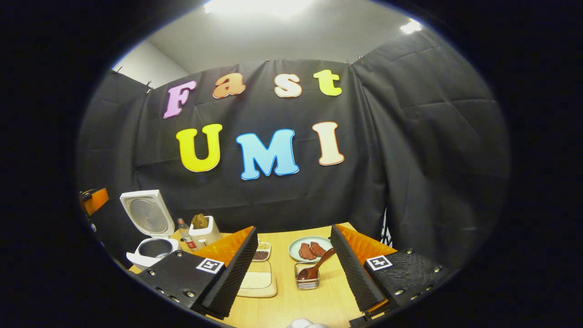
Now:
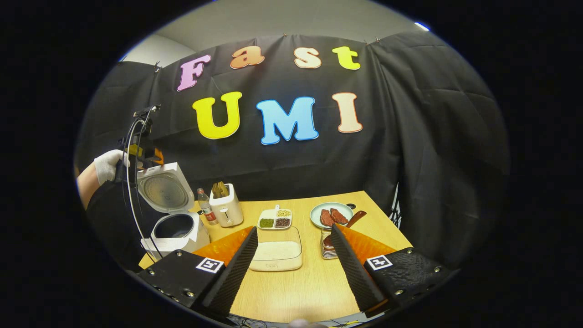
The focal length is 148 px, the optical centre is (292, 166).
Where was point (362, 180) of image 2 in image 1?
[346, 212]
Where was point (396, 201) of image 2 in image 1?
[386, 228]
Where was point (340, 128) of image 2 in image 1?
[321, 161]
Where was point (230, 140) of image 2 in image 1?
[211, 174]
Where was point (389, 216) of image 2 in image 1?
[379, 241]
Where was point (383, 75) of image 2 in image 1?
[365, 98]
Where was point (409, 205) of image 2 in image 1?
[398, 231]
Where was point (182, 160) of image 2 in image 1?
[165, 189]
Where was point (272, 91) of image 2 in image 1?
[252, 123]
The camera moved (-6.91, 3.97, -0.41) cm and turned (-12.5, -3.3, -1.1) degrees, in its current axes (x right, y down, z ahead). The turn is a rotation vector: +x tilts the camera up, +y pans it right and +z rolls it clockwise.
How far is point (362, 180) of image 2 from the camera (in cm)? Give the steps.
Match in image 1: (346, 212)
Lens distortion: too large to triangulate
Depth ≈ 93.7 cm
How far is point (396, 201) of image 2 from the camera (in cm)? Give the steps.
Match in image 1: (386, 228)
Lens distortion: too large to triangulate
Depth ≈ 89.5 cm
